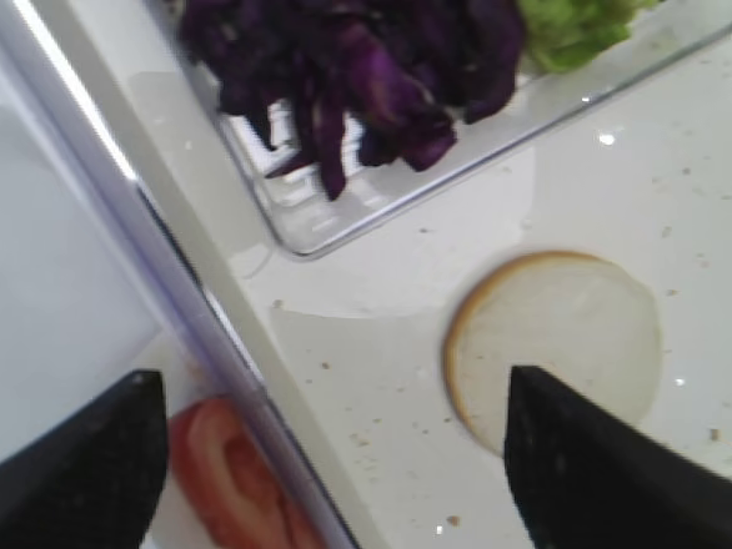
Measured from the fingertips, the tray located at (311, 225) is 5 inches away.
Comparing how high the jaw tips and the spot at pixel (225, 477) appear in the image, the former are higher.
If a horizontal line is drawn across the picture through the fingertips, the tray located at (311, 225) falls above it.
